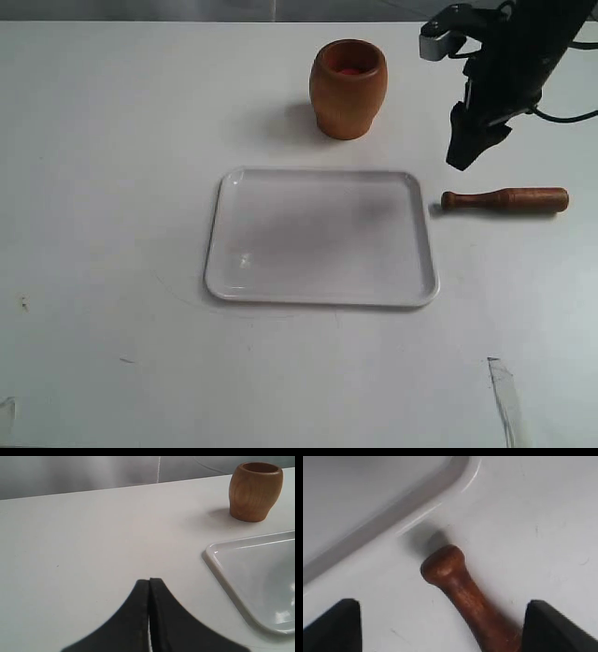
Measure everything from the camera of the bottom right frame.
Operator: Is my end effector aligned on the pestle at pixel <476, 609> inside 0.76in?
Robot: no
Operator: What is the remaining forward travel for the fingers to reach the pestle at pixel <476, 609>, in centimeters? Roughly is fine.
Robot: roughly 7cm
